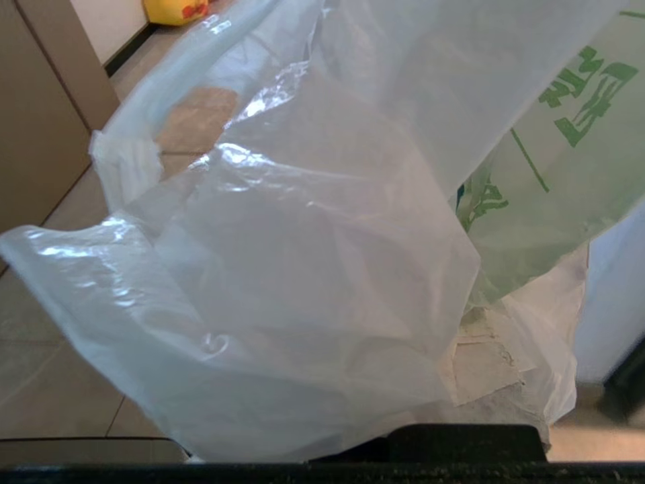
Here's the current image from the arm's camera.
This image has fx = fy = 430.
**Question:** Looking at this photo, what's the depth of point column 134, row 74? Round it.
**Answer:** Point column 134, row 74 appears at a camera distance of 66 in.

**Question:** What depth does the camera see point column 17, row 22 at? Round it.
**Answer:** The range from the camera to point column 17, row 22 is 42 in.

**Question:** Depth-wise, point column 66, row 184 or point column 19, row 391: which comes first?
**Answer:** For point column 66, row 184 versus point column 19, row 391, closer to the camera is point column 19, row 391.

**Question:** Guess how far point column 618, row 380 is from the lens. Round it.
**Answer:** Point column 618, row 380 has a depth from the camera of 24 in.

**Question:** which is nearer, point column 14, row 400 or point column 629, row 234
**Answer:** Between point column 14, row 400 and point column 629, row 234, the one closer to the camera is point column 629, row 234.

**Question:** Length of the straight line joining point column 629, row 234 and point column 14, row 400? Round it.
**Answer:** Point column 629, row 234 and point column 14, row 400 are 39 in apart.

